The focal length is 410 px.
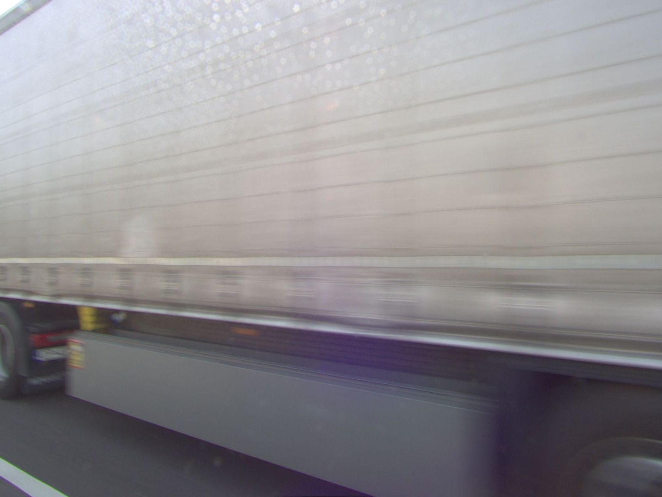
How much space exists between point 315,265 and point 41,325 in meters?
3.51

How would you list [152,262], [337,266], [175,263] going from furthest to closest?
[152,262]
[175,263]
[337,266]

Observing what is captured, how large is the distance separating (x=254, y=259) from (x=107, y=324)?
7.87ft

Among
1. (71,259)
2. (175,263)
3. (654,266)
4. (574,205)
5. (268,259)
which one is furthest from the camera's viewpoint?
(71,259)

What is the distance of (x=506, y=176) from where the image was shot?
1.75 metres

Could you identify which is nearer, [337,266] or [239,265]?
[337,266]

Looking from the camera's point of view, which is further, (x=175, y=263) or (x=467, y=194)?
(x=175, y=263)

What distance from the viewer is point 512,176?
1735 mm

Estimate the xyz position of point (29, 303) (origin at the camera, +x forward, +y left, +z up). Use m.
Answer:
(4.33, 3.28, -0.58)

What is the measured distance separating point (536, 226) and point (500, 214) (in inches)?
5.7

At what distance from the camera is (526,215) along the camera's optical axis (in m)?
1.70

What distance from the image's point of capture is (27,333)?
4.03 m

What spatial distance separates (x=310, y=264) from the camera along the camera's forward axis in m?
2.12

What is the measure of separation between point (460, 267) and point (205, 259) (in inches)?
62.0

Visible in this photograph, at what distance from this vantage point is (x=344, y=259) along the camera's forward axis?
2.06m

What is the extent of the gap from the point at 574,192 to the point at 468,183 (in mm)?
410

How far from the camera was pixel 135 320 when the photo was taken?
399cm

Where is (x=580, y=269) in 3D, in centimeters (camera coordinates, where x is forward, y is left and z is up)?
(155, -94, -8)

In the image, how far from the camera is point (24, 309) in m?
4.19

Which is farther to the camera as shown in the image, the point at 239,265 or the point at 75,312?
the point at 75,312

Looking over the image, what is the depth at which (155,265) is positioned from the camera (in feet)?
9.48

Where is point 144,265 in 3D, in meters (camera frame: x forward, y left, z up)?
(2.99, 1.38, -0.12)

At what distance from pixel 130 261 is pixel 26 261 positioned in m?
1.75
